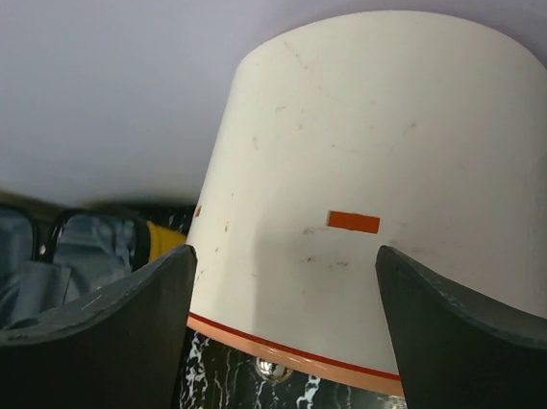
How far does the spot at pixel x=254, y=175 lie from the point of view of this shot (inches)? It's 7.2 inches away.
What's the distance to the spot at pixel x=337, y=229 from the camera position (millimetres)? It's about 155 millimetres away.
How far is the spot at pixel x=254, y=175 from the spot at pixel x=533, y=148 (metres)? Best guess: 0.133 metres.
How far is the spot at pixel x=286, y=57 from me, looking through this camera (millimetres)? 198 millimetres or so.
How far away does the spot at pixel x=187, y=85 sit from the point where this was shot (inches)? Close to 11.3 inches.
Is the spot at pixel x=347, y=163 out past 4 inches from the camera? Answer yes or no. Yes
